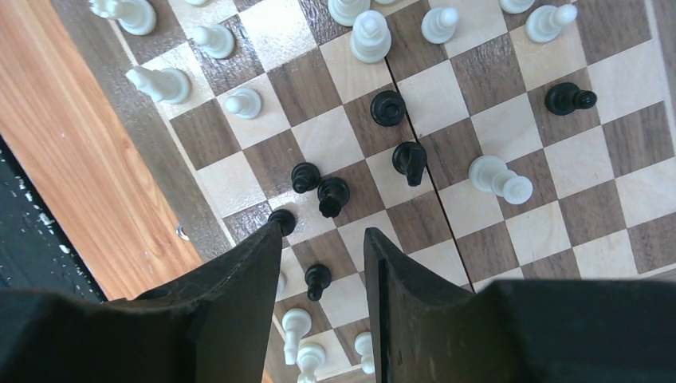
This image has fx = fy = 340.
the round-headed black pawn @ <388, 107> span across (cm) = 1.7
the round-headed black pawn @ <388, 107> / the checkered wooden board @ <590, 230> distance (cm) = 13.3
